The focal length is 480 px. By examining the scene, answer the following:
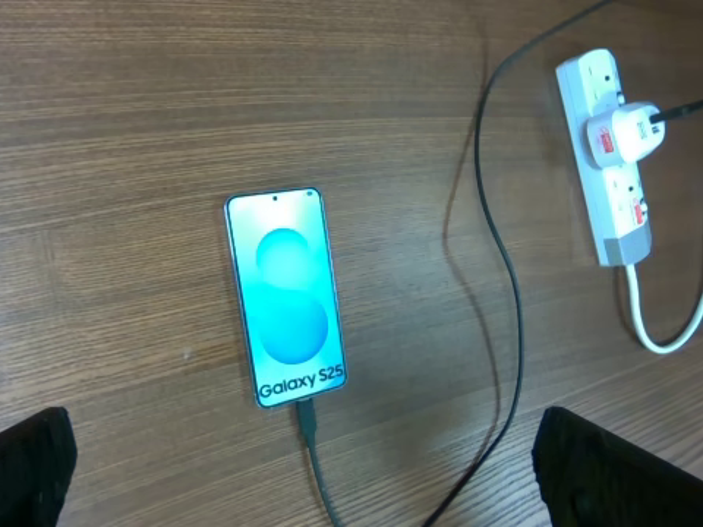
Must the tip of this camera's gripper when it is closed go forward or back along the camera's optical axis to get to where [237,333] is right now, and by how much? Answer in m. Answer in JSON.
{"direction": "forward", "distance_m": 0.223}

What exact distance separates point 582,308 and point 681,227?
0.626 feet

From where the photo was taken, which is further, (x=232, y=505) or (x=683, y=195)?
(x=683, y=195)

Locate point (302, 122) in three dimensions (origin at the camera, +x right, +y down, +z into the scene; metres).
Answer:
(-0.036, -0.102, 0.342)

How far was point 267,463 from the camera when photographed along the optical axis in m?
0.33

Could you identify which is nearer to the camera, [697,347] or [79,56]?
[79,56]

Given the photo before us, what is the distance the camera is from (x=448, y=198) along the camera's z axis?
407 millimetres

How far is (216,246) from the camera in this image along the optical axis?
31.1 centimetres

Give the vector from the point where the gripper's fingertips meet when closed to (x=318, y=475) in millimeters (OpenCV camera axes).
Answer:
(-15, 120, 248)

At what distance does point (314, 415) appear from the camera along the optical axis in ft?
1.12

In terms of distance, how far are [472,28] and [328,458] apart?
37.6cm

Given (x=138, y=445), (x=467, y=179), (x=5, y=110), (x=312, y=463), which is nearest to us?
(x=5, y=110)

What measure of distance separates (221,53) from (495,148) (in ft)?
0.82

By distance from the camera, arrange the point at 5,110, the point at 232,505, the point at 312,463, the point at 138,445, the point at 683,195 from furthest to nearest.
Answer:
the point at 683,195 → the point at 312,463 → the point at 232,505 → the point at 138,445 → the point at 5,110

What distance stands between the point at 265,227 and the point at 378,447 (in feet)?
0.64

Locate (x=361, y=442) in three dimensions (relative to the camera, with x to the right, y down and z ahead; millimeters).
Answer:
(7, 137, 365)

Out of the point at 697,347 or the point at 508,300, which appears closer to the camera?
the point at 508,300

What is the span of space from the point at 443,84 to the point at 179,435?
1.112ft

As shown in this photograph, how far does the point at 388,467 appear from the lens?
0.38 metres

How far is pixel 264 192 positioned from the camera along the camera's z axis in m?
0.33

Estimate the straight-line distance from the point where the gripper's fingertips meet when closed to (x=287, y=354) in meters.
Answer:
0.24

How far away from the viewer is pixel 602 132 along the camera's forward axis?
43.9 centimetres

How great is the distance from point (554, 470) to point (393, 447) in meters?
0.30

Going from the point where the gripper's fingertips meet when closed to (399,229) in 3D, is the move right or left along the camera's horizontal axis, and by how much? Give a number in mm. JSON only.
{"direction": "right", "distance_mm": 46}

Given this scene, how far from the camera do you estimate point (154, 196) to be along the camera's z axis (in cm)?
29.1

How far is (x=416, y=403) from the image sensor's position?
0.39 meters

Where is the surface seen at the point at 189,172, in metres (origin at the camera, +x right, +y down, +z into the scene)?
(-0.106, -0.060, 0.302)
